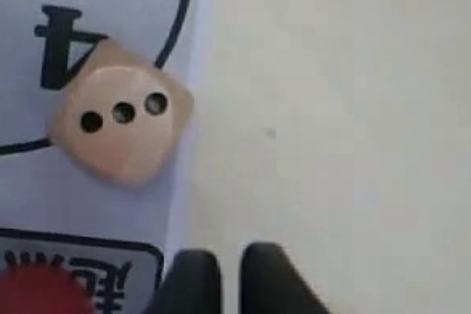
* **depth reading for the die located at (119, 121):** 8 inches
